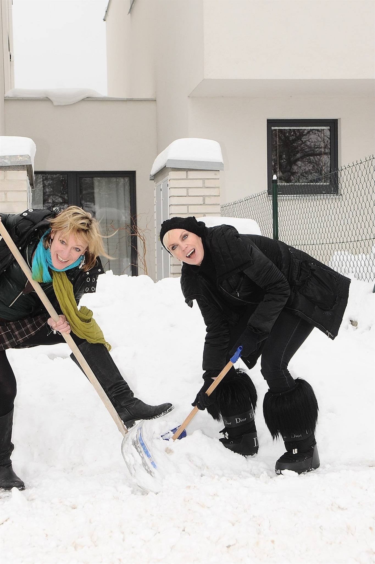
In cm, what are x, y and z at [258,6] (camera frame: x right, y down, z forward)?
(96, -374, 704)

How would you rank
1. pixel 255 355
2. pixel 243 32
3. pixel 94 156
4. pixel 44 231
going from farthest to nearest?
pixel 94 156
pixel 243 32
pixel 255 355
pixel 44 231

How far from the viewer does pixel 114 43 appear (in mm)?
16188

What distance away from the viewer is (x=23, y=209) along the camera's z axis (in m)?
5.66

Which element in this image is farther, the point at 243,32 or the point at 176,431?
the point at 243,32

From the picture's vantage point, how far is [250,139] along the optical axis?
8125 mm

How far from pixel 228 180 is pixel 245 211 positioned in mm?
663

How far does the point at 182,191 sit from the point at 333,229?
110 inches

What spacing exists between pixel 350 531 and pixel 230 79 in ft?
20.5

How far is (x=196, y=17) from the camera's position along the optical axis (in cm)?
729

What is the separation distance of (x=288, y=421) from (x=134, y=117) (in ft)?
26.7

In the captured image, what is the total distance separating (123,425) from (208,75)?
5524 mm

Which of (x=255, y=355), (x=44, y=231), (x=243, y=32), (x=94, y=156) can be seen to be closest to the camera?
(x=44, y=231)

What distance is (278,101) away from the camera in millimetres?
8133

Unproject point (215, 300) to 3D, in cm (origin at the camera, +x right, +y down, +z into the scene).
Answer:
(15, 10, 289)

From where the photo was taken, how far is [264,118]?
8133 millimetres

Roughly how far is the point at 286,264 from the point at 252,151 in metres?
5.63

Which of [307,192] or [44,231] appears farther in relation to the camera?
[307,192]

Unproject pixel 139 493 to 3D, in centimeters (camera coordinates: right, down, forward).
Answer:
(-24, 105, 256)

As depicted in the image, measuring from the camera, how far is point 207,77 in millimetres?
7000

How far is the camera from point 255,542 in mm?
2090

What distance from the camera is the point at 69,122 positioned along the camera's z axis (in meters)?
9.44

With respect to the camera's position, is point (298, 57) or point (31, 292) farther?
point (298, 57)
